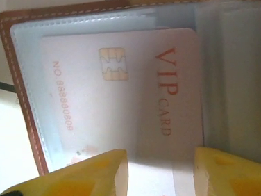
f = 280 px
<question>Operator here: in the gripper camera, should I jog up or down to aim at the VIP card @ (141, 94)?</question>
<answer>Up, in its own frame.</answer>
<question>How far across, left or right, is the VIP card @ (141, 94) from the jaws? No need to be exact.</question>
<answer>Around 7 mm to the left.</answer>
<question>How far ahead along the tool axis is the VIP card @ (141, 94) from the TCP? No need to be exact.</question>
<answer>About 9 mm along the axis.</answer>
